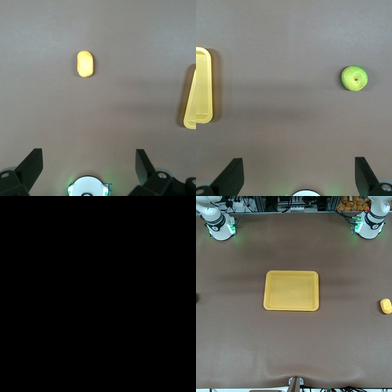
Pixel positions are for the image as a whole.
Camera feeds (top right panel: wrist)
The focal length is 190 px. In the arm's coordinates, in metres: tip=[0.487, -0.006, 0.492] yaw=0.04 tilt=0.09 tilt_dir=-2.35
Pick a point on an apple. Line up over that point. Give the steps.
Apple: at (354, 78)
Going straight down, the gripper lands at: (317, 83)
Error right in the picture ≈ 0.116 m
Error up in the picture ≈ 0.022 m
Picture right, in the arm's axes = (cos(yaw), sin(yaw)) = (cos(0.04), sin(0.04)) = (0.999, 0.040)
Picture up, in the arm's axes = (-sin(yaw), cos(yaw)) = (-0.040, 0.999)
Move = error right × picture right + error up × picture up = 0.116 × (0.999, 0.040) + 0.022 × (-0.040, 0.999) = (0.115, 0.027) m
New position = tip + move = (0.487, -0.006) + (0.115, 0.027) = (0.602, 0.021) m
Length of the move = √(0.115² + 0.027²) = 0.118 m
Lined up before the move (within 0.02 m)? 0.118 ≥ 0.02, so no
